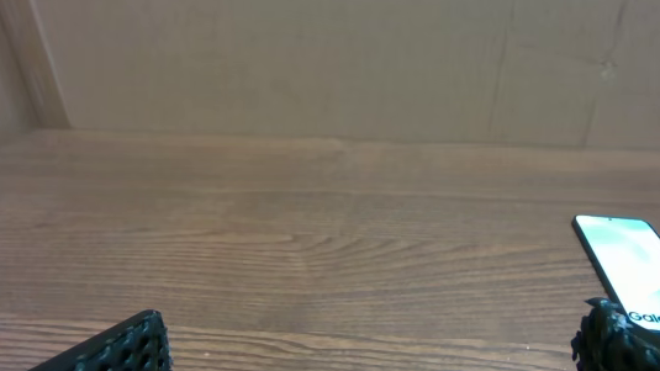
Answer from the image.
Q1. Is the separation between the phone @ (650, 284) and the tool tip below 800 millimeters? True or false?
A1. true

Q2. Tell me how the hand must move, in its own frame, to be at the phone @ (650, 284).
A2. 246 millimeters right; 149 millimeters down; 199 millimeters forward

